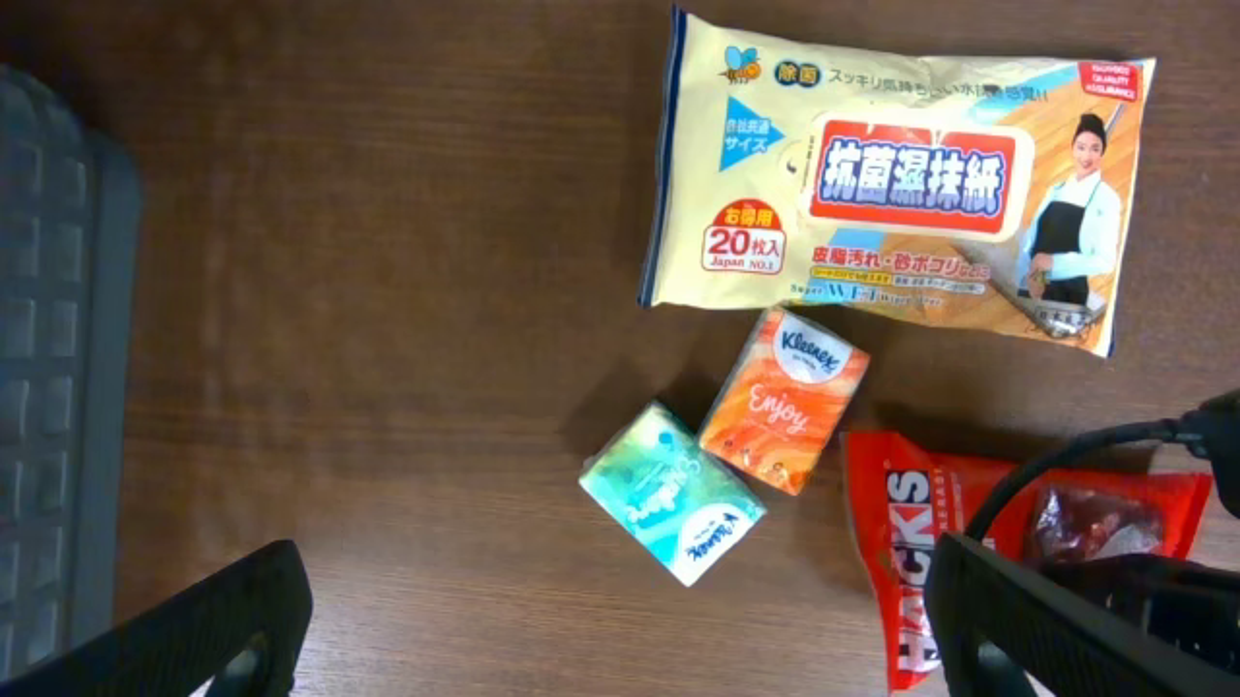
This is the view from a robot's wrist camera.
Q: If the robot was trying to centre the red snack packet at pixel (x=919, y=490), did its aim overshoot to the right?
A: No
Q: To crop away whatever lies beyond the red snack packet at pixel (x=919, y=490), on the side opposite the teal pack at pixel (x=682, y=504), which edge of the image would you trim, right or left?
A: Right
